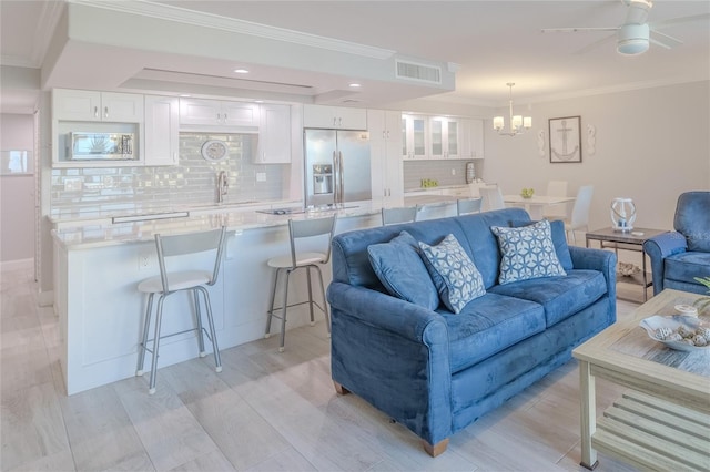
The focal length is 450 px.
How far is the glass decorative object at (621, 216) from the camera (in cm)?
470.3
